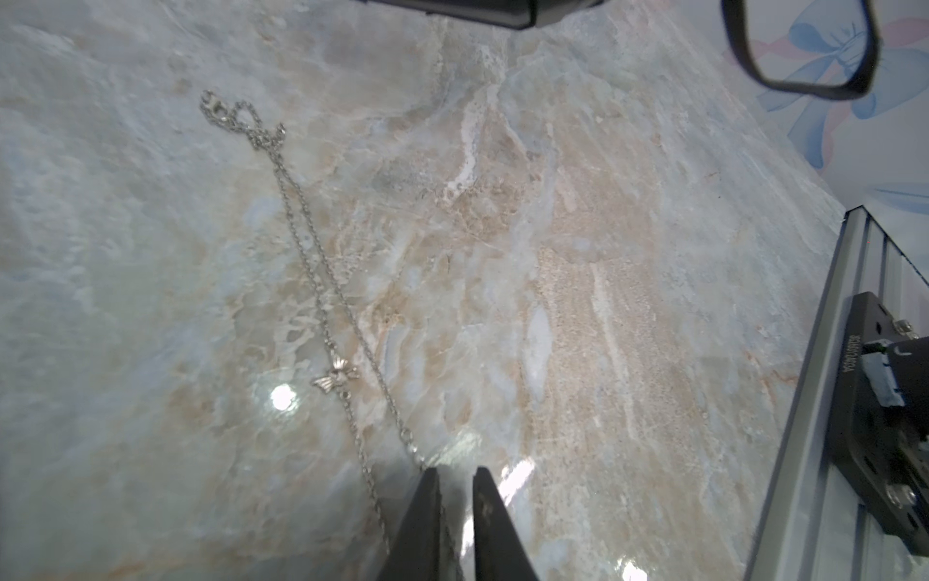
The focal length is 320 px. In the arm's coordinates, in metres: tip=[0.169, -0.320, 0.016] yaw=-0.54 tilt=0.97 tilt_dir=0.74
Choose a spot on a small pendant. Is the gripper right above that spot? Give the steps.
Small pendant: at (340, 374)
Where the gripper would land: (448, 477)
Gap right in the picture ≈ -0.037 m
Gap up in the picture ≈ 0.027 m
Picture right, in the arm's axes = (cos(yaw), sin(yaw)) = (cos(-0.54), sin(-0.54)) = (0.858, -0.514)
Picture up, in the arm's axes = (-sin(yaw), cos(yaw)) = (0.514, 0.858)
Move = gap right * picture right + gap up * picture up = -0.037 * (0.858, -0.514) + 0.027 * (0.514, 0.858) = (-0.018, 0.042) m
New position = tip + move = (0.169, -0.320) + (-0.018, 0.042) = (0.151, -0.278) m
Distance to move = sqrt((-0.018)^2 + 0.042^2) = 0.046 m
Lined up (within 0.02 m)? 0.046 >= 0.02, so no
